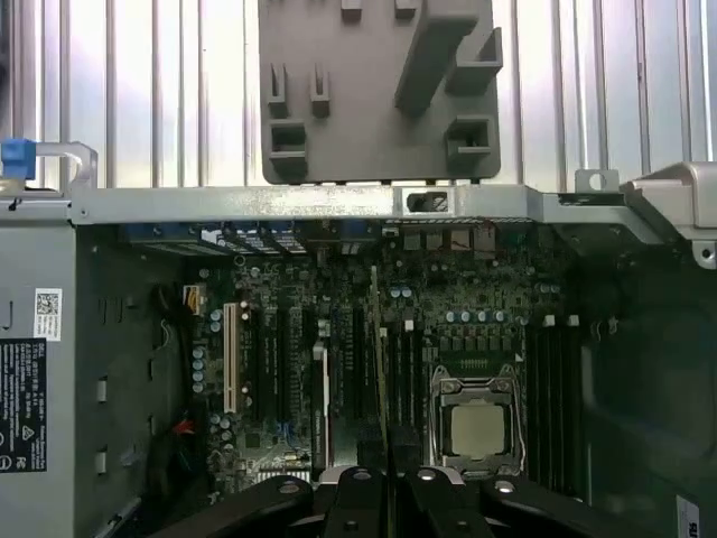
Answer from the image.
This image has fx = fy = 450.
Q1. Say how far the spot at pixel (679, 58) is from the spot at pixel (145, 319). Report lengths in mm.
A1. 504 mm.

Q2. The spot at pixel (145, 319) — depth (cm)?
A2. 29.3 cm.

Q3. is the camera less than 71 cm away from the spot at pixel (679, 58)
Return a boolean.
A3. True

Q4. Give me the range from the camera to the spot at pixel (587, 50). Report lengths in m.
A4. 0.400 m.

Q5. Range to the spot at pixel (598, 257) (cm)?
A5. 33.8 cm.

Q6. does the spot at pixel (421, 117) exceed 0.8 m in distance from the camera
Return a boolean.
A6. False

